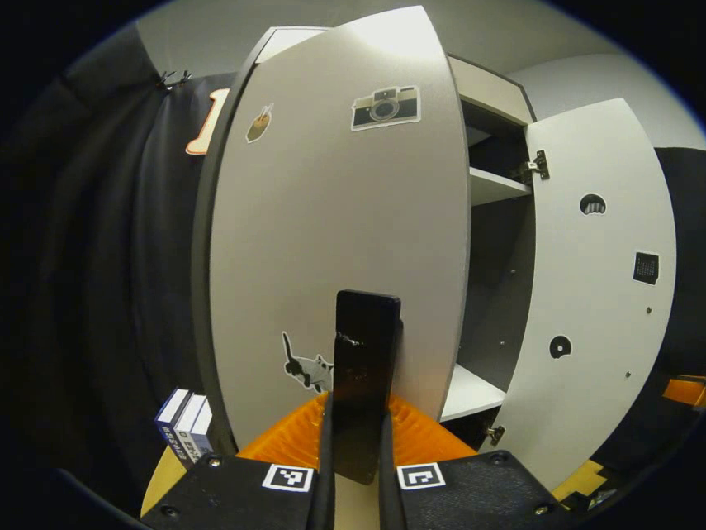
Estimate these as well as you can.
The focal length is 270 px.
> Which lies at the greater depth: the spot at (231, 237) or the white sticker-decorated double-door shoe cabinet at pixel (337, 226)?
spot at (231, 237)
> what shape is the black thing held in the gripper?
It's a flat, elongated rectangle.
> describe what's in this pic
A gripper with orange fingers holds a black rectangular object in front of a light-coloured cabinet with stickers, its right door open and black curtains behind.
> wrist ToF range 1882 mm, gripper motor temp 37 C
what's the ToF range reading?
1882 mm
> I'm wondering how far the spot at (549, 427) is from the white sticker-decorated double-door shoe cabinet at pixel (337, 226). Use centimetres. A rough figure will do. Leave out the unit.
45
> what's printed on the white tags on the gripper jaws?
They have black-and-white square fiducial-style marker patterns.
